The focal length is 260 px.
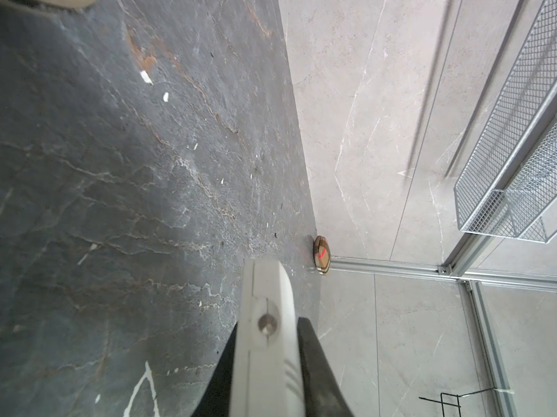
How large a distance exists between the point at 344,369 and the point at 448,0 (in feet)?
2.81

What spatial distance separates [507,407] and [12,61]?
101.7 centimetres

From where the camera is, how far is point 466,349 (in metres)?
0.78

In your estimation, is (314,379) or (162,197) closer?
(314,379)

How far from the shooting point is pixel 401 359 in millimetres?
803

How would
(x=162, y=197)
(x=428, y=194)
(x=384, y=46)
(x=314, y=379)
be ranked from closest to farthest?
(x=314, y=379)
(x=162, y=197)
(x=384, y=46)
(x=428, y=194)

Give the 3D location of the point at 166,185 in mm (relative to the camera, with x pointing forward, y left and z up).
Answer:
(134, 58, 12)

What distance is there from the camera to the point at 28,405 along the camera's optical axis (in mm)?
81

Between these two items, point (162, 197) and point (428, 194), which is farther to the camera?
point (428, 194)

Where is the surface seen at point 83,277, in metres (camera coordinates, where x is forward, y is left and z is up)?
(0.094, 0.070, -0.023)

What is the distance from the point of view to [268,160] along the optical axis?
29.7 centimetres

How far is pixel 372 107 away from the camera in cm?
44.7

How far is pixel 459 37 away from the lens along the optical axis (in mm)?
343

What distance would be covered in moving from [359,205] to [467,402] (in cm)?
56.2

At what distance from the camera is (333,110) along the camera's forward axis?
0.46 metres

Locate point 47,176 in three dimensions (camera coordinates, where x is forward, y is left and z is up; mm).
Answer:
(80, 73, 10)

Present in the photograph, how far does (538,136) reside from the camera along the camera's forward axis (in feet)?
1.43

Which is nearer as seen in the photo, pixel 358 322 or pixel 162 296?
pixel 162 296

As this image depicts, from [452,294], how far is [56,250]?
3.367ft

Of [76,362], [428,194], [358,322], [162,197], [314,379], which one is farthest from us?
[358,322]

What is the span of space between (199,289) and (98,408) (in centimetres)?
7.1

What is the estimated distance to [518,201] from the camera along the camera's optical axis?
0.49 meters
